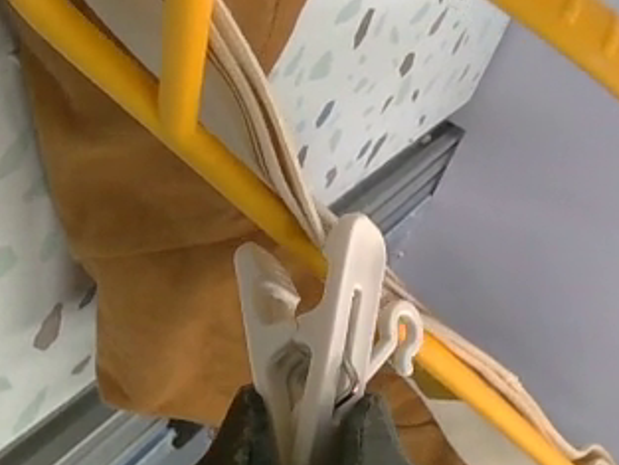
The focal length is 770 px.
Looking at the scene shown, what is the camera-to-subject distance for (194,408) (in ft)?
0.902

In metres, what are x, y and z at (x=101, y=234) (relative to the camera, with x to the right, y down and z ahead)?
(-0.060, 0.001, 0.228)

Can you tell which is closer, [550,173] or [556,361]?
[550,173]

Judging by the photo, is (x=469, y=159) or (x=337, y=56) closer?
(x=337, y=56)

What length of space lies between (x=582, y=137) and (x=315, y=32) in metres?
0.408

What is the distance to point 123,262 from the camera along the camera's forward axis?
0.234 metres

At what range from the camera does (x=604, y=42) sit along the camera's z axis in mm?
87

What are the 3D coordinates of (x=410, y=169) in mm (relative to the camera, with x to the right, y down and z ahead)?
(84, -52, 639)

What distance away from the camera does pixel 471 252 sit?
0.754m

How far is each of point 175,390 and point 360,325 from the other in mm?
143

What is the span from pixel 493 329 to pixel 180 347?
57.7cm

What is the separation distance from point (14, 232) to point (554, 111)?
0.538 metres

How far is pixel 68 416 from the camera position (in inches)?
12.76

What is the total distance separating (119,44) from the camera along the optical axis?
13.8 centimetres

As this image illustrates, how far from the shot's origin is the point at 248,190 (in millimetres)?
147

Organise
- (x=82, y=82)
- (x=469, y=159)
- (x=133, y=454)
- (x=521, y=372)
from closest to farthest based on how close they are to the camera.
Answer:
(x=82, y=82) < (x=133, y=454) < (x=469, y=159) < (x=521, y=372)

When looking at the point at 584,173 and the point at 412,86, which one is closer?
the point at 412,86

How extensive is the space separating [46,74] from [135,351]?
0.096m

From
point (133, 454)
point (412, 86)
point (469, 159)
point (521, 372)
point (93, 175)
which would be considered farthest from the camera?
point (521, 372)

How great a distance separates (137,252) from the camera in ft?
0.755

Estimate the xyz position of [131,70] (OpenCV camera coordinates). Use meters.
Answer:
(-0.030, -0.027, 0.133)

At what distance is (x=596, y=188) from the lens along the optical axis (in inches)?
26.22

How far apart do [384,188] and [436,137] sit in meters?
0.134
